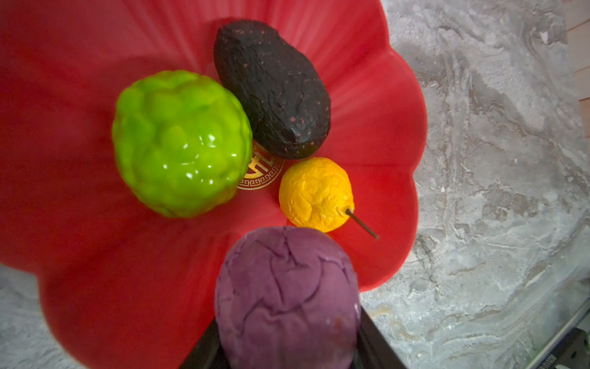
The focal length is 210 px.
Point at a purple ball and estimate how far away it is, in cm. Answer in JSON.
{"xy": [287, 304], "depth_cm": 6.2}
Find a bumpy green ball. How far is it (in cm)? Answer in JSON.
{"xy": [181, 124], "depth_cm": 8.3}
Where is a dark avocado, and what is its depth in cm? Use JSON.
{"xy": [269, 74], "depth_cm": 11.1}
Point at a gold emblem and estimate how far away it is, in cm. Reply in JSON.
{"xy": [265, 167], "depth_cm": 16.1}
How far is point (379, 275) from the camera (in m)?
0.14
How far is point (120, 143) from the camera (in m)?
0.08
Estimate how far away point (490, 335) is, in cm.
24.8
